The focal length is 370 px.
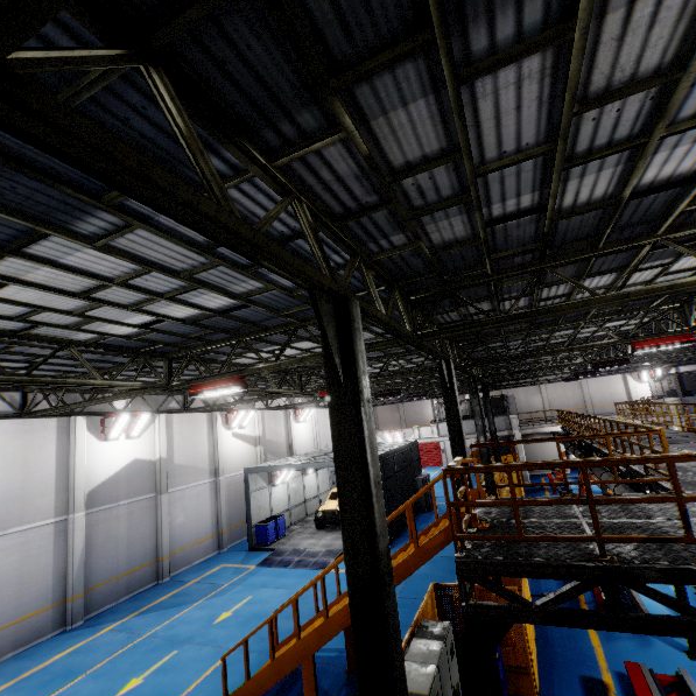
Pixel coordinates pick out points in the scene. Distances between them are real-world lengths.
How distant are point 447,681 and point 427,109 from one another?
28.9 ft

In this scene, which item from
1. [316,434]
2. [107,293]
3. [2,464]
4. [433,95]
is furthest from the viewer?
[316,434]

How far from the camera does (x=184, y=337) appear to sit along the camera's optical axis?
9.81 meters

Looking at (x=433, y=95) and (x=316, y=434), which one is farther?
(x=316, y=434)

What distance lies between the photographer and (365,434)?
437cm

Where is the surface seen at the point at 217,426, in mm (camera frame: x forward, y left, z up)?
(22731, 7946, -4766)

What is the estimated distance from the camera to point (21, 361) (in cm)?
1044

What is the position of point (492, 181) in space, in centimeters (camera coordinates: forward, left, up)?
(468, -181, 208)

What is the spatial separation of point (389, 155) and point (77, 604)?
63.2 feet

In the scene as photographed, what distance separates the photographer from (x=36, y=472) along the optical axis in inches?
561

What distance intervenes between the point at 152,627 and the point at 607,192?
18.3 meters

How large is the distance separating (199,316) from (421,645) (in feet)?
26.4

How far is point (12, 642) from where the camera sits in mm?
12690

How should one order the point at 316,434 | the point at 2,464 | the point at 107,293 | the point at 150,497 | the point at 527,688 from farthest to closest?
the point at 316,434
the point at 150,497
the point at 2,464
the point at 527,688
the point at 107,293

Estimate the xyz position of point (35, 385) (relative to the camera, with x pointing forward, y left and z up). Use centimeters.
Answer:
(815, 678, -81)

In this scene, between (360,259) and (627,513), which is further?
(627,513)

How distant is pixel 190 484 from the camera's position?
20.5 m

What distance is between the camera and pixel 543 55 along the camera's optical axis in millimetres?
3054

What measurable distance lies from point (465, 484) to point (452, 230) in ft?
15.7

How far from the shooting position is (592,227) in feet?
20.7

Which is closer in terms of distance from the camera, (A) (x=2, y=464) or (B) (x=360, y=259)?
(B) (x=360, y=259)

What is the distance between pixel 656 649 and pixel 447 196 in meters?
12.3

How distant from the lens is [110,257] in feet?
17.9
